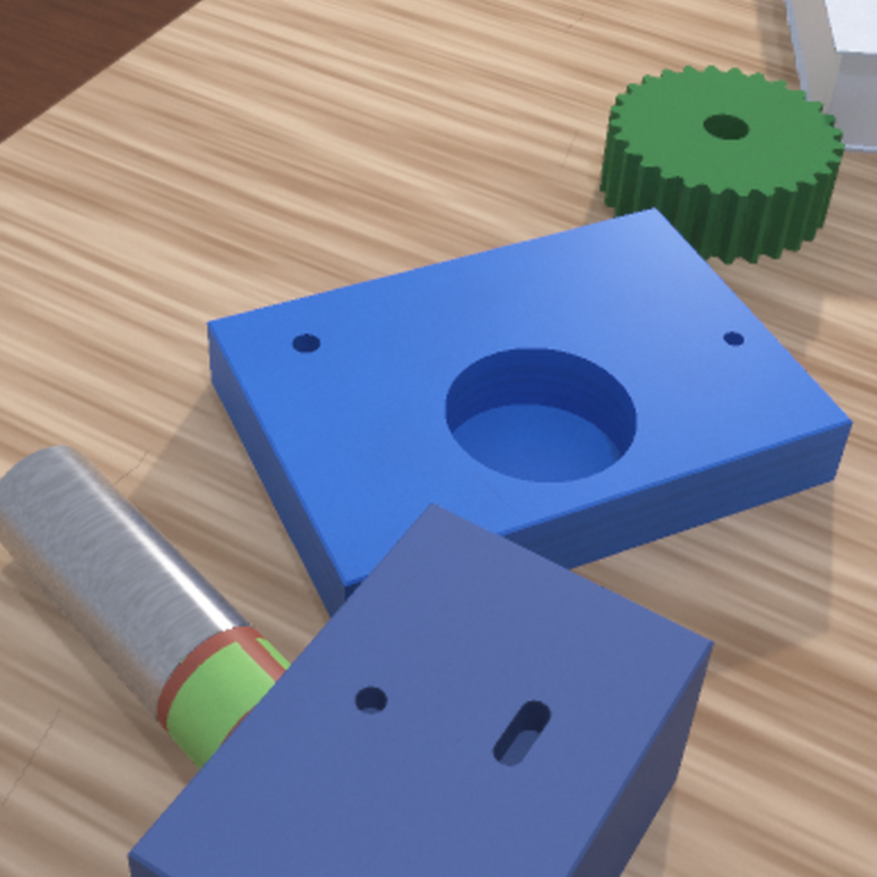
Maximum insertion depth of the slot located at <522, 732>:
7 millimeters
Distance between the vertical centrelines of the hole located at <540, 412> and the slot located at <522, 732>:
84 millimeters
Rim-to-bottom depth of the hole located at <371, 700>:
5 millimeters
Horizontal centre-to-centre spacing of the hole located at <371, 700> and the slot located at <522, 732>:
21 millimeters
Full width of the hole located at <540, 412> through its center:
36 millimeters
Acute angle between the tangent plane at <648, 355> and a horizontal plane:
0 deg
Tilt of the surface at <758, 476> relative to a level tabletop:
90 deg
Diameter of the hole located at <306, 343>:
6 millimeters
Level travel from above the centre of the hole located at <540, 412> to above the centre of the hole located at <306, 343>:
48 millimeters
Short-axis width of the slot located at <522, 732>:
4 millimeters
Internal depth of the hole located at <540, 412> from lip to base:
15 millimeters
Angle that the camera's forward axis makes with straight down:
45 deg
